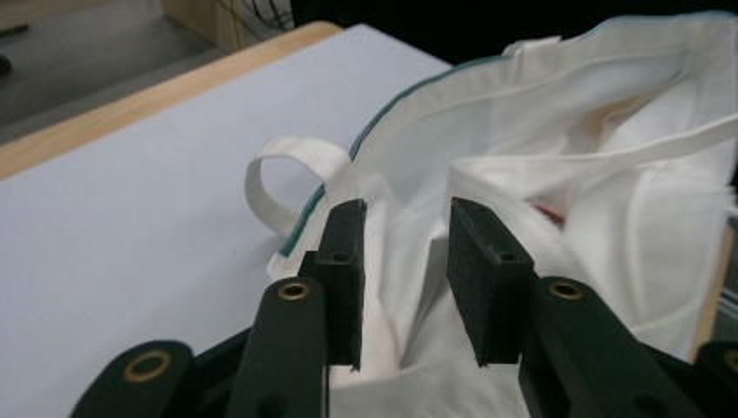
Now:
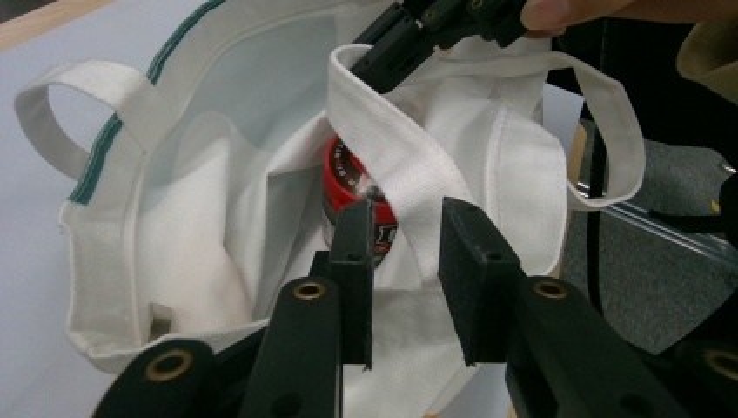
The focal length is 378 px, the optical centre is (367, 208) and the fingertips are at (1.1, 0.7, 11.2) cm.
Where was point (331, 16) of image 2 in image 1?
[490, 99]
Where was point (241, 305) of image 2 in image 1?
[391, 355]
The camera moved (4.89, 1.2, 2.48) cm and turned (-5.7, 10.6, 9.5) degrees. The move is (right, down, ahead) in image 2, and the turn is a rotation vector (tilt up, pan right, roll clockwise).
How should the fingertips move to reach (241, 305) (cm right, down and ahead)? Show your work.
Same point in image 1: (391, 355)
Lens distortion: small
With the camera's turn undone = (391, 355) rotated by (5.7, -10.6, -9.5) degrees = (342, 313)
Disparity in x = 342 - 241 = 101 px
Pixels from centre = 342 - 367 = -25 px
Depth = (focal length * move right - pixels from centre * move ahead) / disparity = (378 * 4.89 - (-25) * 2.48) / 101 = (1848.42 - (-62)) / 101 = 1910.42 / 101 = 18.9 cm
Right of the camera = (x - centre x) * depth / focal length = (241 - 367) * 18.9 / 378 = -6.3 cm
Down from the camera = (y - centre y) * depth / focal length = (305 - 208) * 18.9 / 378 = 4.8 cm
Offset = (right, down, depth) - fingertips = (-6.3, 4.8, 18.9) - (1.1, 0.7, 11.2) = (-7.4, 4.1, 7.7) cm
Between the fingers? no
